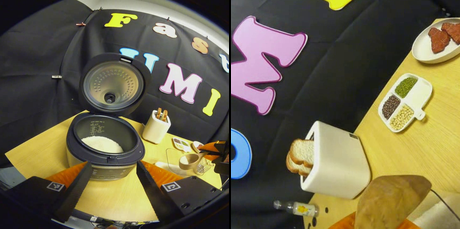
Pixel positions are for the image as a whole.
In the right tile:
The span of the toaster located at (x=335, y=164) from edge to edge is 16.5 centimetres.
